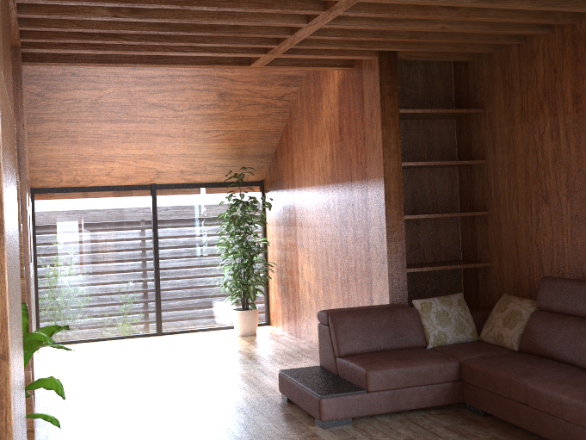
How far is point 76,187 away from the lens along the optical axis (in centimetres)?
759

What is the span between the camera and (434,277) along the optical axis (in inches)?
235

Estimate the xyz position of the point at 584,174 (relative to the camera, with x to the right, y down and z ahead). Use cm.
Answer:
(177, -28, 464)

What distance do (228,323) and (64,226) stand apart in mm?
1973

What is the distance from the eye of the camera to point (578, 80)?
464 centimetres

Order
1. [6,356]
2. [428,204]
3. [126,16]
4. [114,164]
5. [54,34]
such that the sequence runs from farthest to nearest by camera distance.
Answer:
1. [114,164]
2. [428,204]
3. [54,34]
4. [126,16]
5. [6,356]

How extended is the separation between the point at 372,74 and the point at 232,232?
8.80 ft

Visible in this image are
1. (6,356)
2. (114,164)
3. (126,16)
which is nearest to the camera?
(6,356)

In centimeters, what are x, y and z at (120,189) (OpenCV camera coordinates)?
(-176, -31, 773)

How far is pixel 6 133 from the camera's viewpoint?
1.68m

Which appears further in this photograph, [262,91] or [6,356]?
[262,91]

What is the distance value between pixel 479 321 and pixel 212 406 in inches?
75.0

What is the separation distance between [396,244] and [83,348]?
3.49 m

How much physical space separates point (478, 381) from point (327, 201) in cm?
242

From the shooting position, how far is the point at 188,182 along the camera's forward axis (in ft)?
26.0

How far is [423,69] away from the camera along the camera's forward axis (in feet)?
19.5

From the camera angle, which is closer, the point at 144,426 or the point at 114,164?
the point at 144,426

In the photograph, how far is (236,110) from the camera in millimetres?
7056

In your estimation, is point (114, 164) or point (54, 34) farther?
point (114, 164)

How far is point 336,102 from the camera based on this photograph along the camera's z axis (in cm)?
614

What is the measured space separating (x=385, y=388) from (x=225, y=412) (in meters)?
1.04

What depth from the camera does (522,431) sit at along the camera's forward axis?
412 cm

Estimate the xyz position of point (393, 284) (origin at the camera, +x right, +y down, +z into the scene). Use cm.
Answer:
(71, 45, 539)
